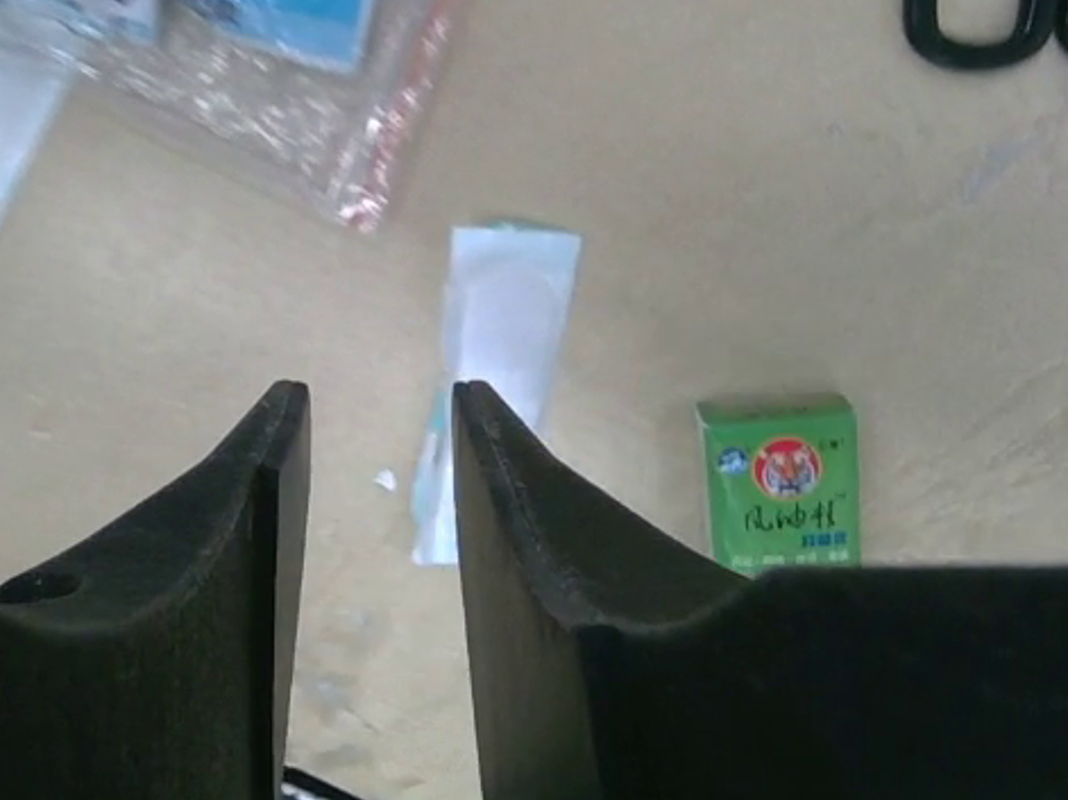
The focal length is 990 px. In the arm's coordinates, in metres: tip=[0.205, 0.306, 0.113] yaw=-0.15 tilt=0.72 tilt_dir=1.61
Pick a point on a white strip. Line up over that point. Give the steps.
White strip: at (504, 318)
Going straight down, the gripper lands at: (449, 284)
Offset right in the picture ≈ 0.013 m
Offset up in the picture ≈ -0.008 m
Picture right, in the arm's axes = (cos(yaw), sin(yaw)) = (cos(-0.15), sin(-0.15)) = (0.989, -0.149)
Picture up, in the arm's axes = (-sin(yaw), cos(yaw)) = (0.149, 0.989)
Move = offset right × picture right + offset up × picture up = 0.013 × (0.989, -0.149) + (-0.008) × (0.149, 0.989) = (0.012, -0.010) m
Goal = tip + move = (0.205, 0.306) + (0.012, -0.010) = (0.217, 0.296) m
Distance to move = √(0.012² + (-0.010)²) = 0.016 m
Lined up before moving (within 0.02 m)? 0.016 < 0.02, so yes
